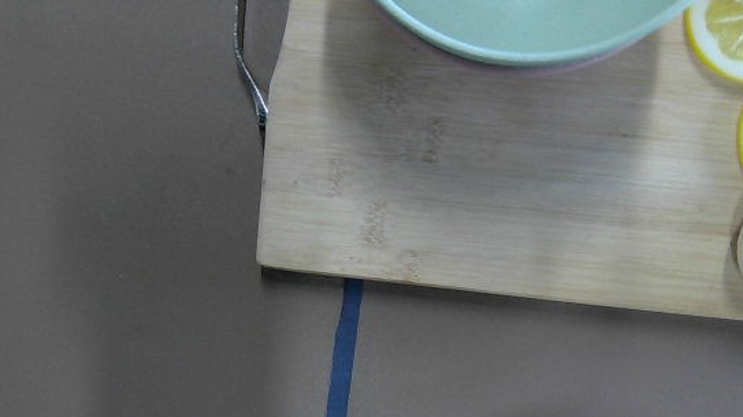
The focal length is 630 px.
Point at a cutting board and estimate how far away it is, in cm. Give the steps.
Pixel: (590, 185)
Edge pixels: (269, 107), (737, 160)
Size in pixels = √((737 - 269)² + (160 - 107)²) = 471 px
Physical size ≈ 20.0 cm
Depth = focal length · physical size / size in pixels = 630 · 20.0 / 471 = 26.8 cm
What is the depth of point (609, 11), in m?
0.209
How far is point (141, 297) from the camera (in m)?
0.299
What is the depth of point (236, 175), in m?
0.290
